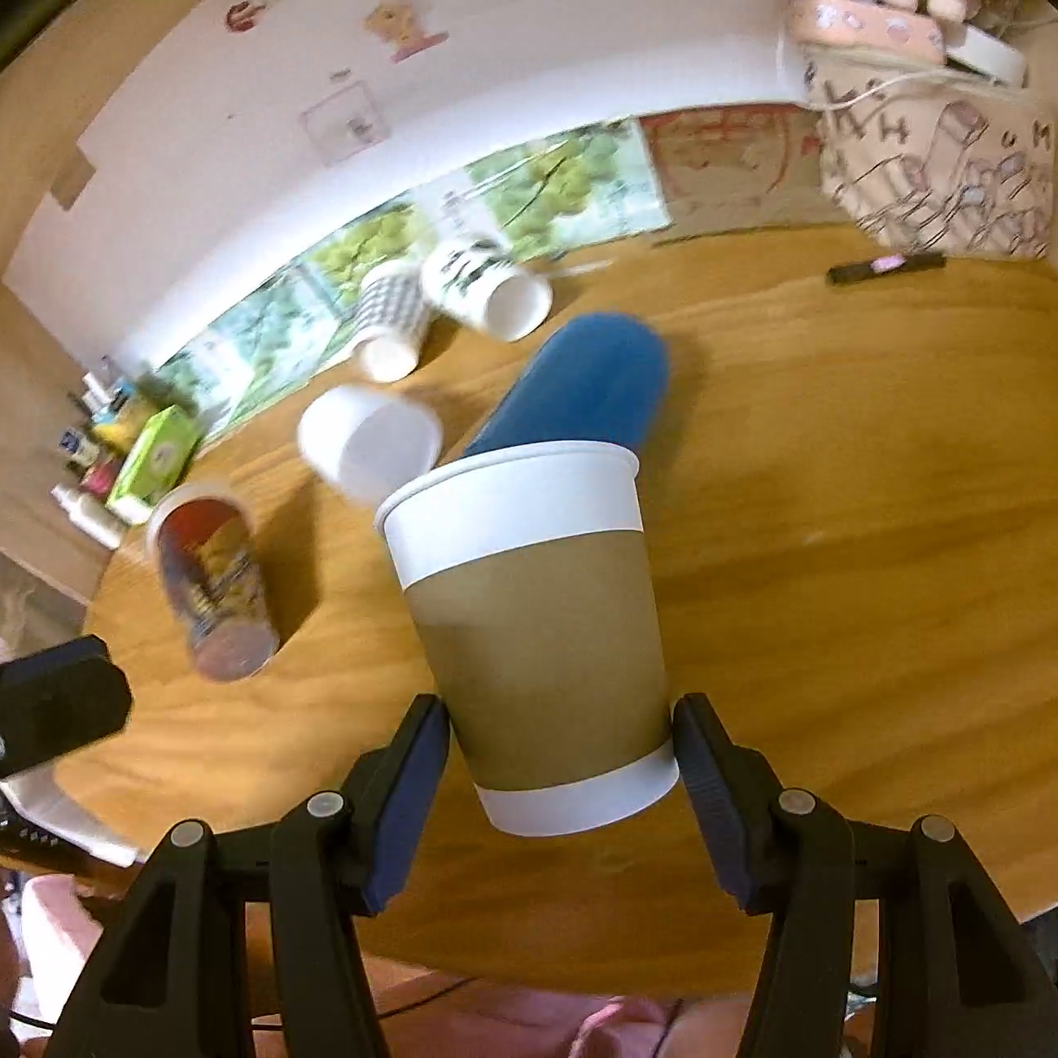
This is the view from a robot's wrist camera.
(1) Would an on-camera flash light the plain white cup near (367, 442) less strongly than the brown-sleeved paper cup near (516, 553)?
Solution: Yes.
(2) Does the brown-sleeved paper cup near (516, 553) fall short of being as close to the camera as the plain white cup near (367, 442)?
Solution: No.
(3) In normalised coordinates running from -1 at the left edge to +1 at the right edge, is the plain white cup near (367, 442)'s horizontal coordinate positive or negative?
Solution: Negative.
